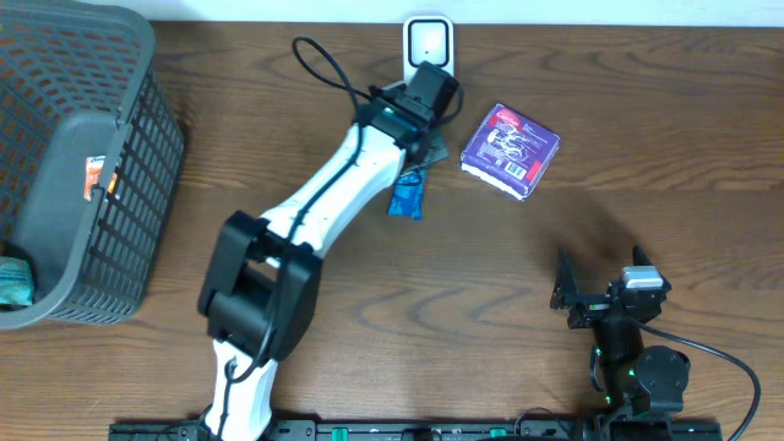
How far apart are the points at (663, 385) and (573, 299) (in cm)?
14.5
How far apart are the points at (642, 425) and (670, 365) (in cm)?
10.0
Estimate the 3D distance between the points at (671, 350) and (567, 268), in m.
0.166
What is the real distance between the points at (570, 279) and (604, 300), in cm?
4.8
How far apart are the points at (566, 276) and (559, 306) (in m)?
0.041
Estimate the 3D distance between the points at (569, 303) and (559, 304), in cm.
1.2
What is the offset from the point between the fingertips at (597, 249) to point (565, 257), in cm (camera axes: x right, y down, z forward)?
-4.9, 1.0, -1.8
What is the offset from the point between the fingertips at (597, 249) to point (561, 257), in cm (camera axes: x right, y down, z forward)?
-5.2, 1.1, -1.1
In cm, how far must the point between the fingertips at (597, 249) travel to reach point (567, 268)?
6.4
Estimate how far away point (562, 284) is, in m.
0.712
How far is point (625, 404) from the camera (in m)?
0.654
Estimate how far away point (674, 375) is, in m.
0.593
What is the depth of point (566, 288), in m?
0.706
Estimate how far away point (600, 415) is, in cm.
66.8
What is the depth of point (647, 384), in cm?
58.9
